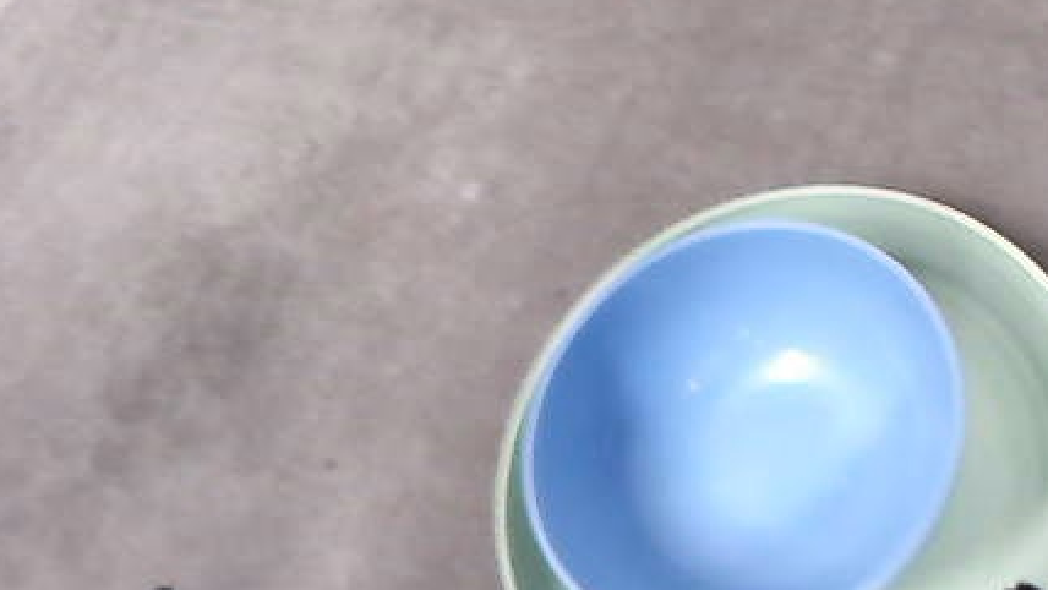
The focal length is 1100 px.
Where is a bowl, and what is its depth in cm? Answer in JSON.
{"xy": [740, 429], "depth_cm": 38.3}
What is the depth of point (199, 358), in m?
0.525
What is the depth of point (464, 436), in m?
0.437
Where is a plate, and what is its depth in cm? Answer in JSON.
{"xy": [1029, 507], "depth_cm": 33.4}
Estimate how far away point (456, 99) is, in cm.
52.1
